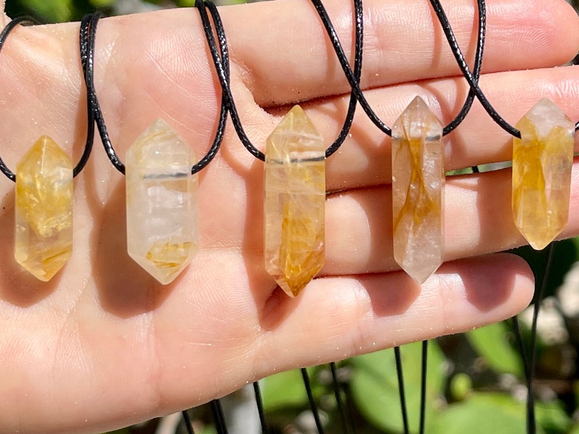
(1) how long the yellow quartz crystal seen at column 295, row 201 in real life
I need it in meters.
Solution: roughly 0.036 meters
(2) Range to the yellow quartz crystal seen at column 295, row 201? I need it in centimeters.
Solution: roughly 24.9 centimeters
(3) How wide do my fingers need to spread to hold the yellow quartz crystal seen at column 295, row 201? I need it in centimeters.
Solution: roughly 1.1 centimeters
